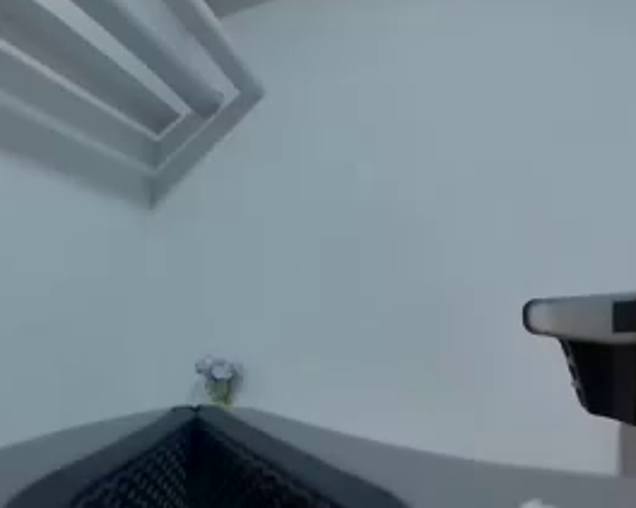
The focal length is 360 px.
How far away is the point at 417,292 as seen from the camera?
1.131m

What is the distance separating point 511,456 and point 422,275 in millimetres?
578

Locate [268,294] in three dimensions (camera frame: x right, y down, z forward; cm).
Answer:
(-16.6, 14.3, 125.1)

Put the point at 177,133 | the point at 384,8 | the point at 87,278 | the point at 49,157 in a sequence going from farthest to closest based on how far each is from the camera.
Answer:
1. the point at 177,133
2. the point at 384,8
3. the point at 87,278
4. the point at 49,157

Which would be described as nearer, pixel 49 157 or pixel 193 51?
pixel 49 157

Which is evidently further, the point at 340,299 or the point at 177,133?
the point at 177,133

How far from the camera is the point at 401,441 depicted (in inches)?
41.78

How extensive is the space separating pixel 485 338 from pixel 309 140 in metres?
0.862

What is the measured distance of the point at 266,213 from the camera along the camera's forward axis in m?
1.305

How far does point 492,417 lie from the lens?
1.006 metres

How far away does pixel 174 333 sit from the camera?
131.9 centimetres

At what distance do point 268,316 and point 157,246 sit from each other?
0.582m

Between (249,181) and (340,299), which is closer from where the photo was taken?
(340,299)

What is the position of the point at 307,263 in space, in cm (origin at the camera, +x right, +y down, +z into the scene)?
(-3.5, 3.3, 123.5)

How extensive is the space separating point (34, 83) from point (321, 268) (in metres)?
1.146

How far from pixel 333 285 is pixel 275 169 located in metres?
0.478

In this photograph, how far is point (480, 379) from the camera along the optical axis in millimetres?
1039

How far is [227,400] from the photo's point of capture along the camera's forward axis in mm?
1127

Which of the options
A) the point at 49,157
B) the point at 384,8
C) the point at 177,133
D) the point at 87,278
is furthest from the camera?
the point at 177,133

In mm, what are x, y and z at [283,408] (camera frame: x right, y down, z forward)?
(-97, 511, 1166)

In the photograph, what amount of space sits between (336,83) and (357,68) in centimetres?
9.8

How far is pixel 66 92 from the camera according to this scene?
3.254 feet

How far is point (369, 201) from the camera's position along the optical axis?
121.6 cm
